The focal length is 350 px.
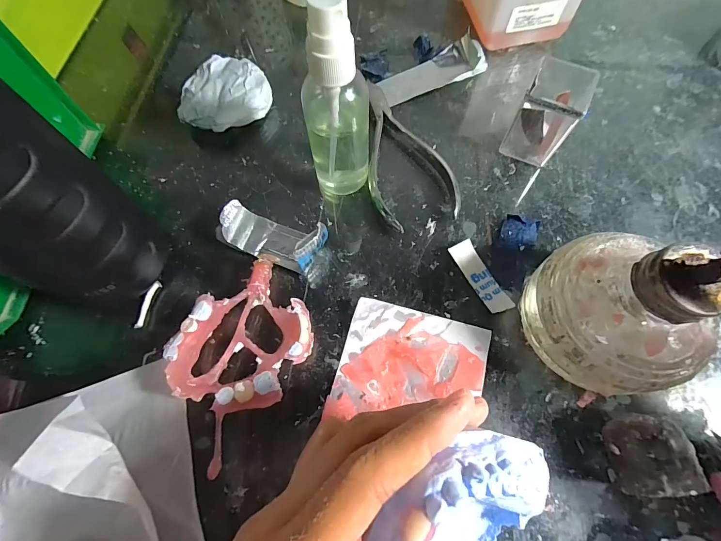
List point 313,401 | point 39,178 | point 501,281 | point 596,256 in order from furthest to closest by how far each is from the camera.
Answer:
1. point 501,281
2. point 313,401
3. point 596,256
4. point 39,178

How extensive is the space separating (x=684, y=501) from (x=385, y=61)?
0.323 m

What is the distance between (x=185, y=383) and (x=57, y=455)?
0.052 m

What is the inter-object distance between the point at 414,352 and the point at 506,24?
0.248 meters

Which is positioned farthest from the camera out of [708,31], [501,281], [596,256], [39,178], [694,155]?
[708,31]

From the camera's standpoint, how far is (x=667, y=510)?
0.164m

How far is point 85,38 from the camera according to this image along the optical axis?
29.0 cm

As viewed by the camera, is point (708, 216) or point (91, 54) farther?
point (91, 54)

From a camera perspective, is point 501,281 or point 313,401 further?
point 501,281

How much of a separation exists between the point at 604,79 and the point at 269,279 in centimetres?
28.9

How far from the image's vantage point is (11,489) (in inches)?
6.51

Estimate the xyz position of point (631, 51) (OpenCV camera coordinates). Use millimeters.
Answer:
(214, -172, 278)

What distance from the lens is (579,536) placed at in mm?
162

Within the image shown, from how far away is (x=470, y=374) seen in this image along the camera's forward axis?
0.186m

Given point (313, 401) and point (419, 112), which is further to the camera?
point (419, 112)

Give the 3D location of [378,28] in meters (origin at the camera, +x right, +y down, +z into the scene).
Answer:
(0.015, -0.202, 0.294)

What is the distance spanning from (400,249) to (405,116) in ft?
0.351

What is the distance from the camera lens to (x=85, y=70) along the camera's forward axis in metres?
0.283

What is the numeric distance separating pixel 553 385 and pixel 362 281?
0.117 meters

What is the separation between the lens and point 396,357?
191 millimetres

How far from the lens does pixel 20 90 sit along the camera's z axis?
19.9 cm

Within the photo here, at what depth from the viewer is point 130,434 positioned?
17.7cm

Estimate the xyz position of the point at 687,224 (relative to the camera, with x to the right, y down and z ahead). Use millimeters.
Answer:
(205, -29, 221)
